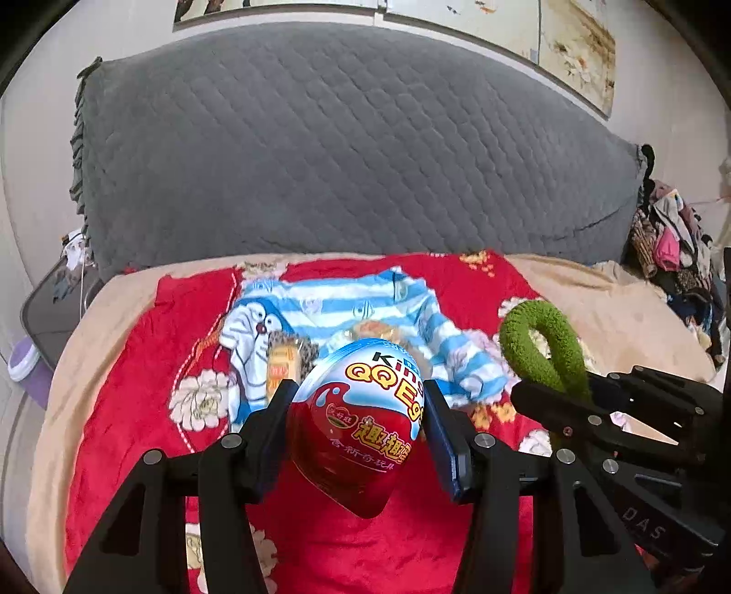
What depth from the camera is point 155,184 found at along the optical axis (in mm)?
464

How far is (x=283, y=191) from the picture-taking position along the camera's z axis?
564mm

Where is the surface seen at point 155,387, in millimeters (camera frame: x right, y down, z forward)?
(-285, 103, 305)

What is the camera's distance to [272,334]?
1.204ft

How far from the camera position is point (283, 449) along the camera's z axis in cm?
9.2

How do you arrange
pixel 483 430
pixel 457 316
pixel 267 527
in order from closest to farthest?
pixel 267 527 < pixel 483 430 < pixel 457 316

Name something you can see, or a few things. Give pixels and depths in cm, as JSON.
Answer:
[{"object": "red floral blanket", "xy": [136, 411], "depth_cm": 27.2}, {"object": "blue-and-white striped cartoon shirt", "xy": [346, 311], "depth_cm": 45.8}, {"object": "grey quilted headboard cover", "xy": [346, 146], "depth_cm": 54.1}, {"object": "toy egg", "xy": [360, 425], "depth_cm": 8.6}]

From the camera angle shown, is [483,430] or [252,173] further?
[252,173]

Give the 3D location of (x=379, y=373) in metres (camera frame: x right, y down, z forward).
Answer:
(0.006, 0.021, 0.098)

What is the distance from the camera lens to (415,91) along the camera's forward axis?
0.49m

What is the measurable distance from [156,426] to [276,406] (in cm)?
30.5

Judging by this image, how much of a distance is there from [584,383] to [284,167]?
0.62 m

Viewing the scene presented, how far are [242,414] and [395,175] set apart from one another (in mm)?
575

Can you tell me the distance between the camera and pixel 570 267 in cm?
72.1

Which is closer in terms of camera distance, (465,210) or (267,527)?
(267,527)

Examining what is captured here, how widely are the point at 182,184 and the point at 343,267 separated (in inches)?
16.49

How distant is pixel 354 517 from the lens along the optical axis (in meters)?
0.24

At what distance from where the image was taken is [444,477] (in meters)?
0.07
